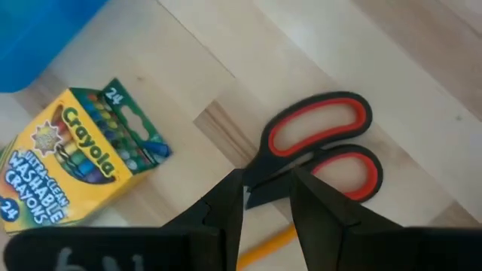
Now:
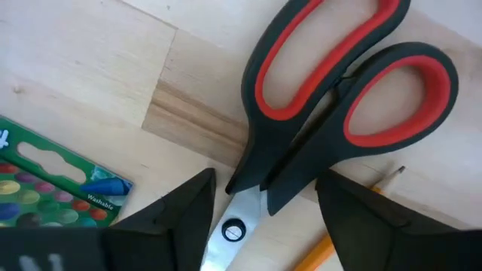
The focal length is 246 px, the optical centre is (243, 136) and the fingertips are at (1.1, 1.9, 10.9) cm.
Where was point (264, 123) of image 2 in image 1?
[268, 153]
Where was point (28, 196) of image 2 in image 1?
[119, 133]
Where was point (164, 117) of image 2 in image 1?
[209, 122]
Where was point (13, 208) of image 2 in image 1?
[111, 134]
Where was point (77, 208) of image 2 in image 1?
[138, 152]
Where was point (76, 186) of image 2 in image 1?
[140, 140]
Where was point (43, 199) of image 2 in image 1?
[124, 138]
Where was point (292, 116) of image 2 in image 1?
[284, 156]
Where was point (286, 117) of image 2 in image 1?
[281, 155]
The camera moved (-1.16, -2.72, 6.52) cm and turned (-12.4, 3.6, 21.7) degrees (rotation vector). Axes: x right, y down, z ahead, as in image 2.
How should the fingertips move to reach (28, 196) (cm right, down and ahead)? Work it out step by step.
Match in image 1: (119, 133)
Lens distortion: small
With the camera's turn undone = (119, 133) rotated by (12.4, -3.6, -21.7) degrees = (96, 131)
Parallax in x = 96 - 28 = 68 px
Pixels from centre = 96 - 243 = -147 px
Depth = (focal length * move right - pixels from centre * move ahead) / parallax = (246 * (-1.16) - (-147) * 6.52) / 68 = (-285.36 - (-958.44)) / 68 = 673.08 / 68 = 9.9 cm
Right of the camera ~ -8.8 cm
Down from the camera ~ 2.5 cm
From the fingertips = (right, down, depth) - fingertips = (-8.8, 2.5, 9.9) - (1.1, 1.9, 10.9) = (-9.9, 0.6, -1.0) cm
Between the fingers? no
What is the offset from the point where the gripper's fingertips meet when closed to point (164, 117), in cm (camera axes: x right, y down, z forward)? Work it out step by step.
Match in image 1: (209, 122)
Lens distortion: small
With the camera's turn undone = (209, 122) rotated by (12.4, -3.6, -21.7) degrees = (179, 85)
Parallax in y = 85 - 117 = -32 px
Pixels from centre = 85 - 136 = -51 px
Depth = (focal length * move down - pixels from centre * move ahead) / parallax = (246 * (-2.72) - (-51) * 6.52) / (-32) = (-669.12 - (-332.52)) / (-32) = -336.6 / (-32) = 10.5 cm
Right of the camera = (x - centre x) * depth / focal length = (164 - 243) * 10.5 / 246 = -3.4 cm
Down from the camera = (y - centre y) * depth / focal length = (117 - 136) * 10.5 / 246 = -0.8 cm
From the fingertips = (right, down, depth) - fingertips = (-3.4, -0.8, 10.5) - (1.1, 1.9, 10.9) = (-4.5, -2.7, -0.4) cm
Between the fingers? no
